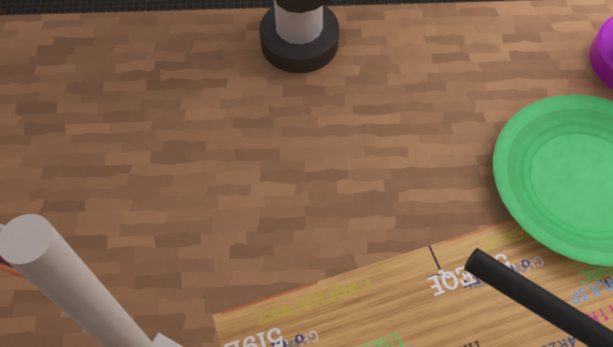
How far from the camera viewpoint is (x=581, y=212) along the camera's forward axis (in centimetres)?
71.6

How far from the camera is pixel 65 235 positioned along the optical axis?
715 millimetres

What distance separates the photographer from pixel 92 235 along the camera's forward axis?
71.5cm

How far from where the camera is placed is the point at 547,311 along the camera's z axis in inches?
21.06

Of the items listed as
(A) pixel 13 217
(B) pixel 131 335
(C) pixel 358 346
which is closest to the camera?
(B) pixel 131 335

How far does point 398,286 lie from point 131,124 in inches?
14.63

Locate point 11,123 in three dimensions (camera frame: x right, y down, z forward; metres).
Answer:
(-0.359, -0.061, 0.789)

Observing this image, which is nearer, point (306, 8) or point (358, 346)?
point (358, 346)

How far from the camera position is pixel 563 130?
76.5cm

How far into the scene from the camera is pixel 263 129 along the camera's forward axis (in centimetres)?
77.9

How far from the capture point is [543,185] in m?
0.732

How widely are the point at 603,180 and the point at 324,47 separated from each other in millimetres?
360

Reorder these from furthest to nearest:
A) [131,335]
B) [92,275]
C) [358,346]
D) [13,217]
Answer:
1. [13,217]
2. [358,346]
3. [131,335]
4. [92,275]

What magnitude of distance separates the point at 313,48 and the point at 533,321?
40.0 centimetres

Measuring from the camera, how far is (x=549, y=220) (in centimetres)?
70.7

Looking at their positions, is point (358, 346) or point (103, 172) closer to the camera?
point (358, 346)

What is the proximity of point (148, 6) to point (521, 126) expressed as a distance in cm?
132.9

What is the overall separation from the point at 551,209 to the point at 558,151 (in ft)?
0.255

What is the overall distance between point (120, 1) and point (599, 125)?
4.719 ft

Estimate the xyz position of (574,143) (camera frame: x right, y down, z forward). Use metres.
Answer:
(0.314, -0.035, 0.759)

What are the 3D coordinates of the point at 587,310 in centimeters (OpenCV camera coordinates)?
(28.9, 14.1, 66.6)

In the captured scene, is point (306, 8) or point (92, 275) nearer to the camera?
point (92, 275)

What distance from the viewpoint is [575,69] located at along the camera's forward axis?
0.817 meters
